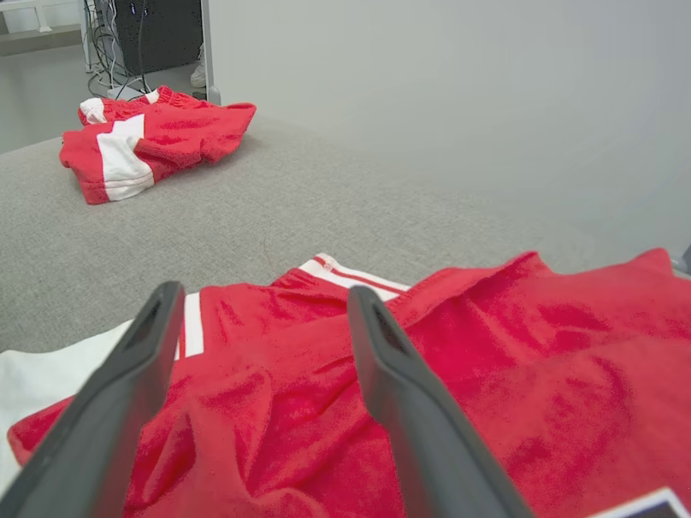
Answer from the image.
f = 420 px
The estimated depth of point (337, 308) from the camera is 23.5 centimeters.
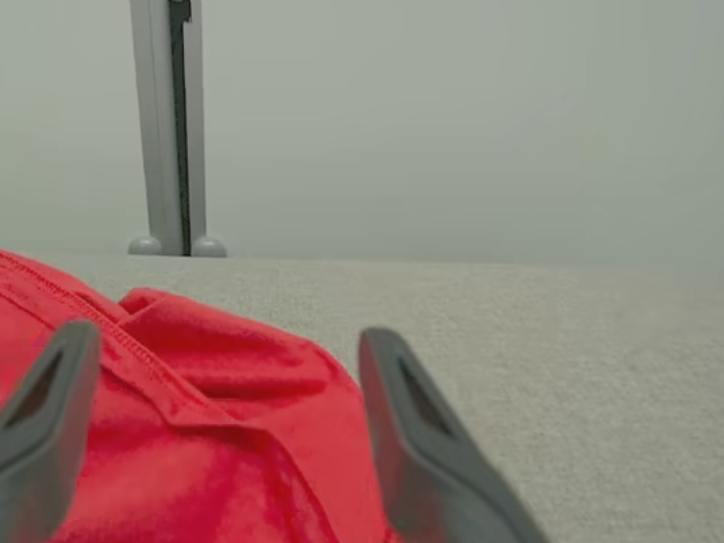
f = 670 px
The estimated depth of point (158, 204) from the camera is 69.1 centimeters.
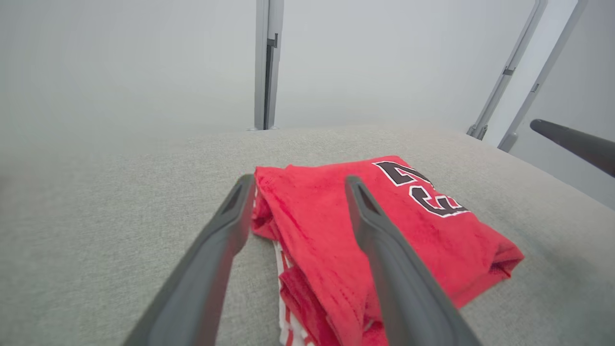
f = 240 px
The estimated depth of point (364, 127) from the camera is 50.1 centimeters.
